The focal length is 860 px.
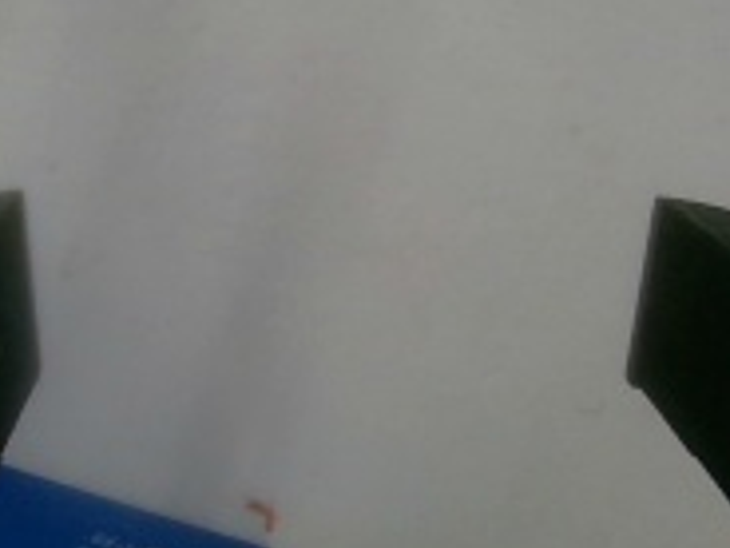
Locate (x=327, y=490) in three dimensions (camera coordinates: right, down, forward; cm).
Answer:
(-1.2, 6.4, 26.1)

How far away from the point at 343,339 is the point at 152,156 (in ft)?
0.253

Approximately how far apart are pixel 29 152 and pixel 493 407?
0.156m

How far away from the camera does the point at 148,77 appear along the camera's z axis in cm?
24.2

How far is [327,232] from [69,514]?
10.9cm

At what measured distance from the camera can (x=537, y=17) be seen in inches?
9.77

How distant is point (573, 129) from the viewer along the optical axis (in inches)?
9.95

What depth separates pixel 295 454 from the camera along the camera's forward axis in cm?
25.9

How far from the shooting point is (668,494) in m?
0.269

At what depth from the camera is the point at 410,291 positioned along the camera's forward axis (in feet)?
0.838

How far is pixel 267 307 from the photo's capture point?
253mm

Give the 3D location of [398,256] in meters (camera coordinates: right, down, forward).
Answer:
(0.009, -0.005, 0.254)

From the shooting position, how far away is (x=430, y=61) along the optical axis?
247 mm

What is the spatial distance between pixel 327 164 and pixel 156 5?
68mm

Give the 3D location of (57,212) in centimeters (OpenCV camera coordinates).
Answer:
(-9.1, -1.8, 24.6)

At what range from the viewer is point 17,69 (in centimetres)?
23.9

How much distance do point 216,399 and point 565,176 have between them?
4.73 inches

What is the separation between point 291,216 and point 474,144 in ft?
0.184
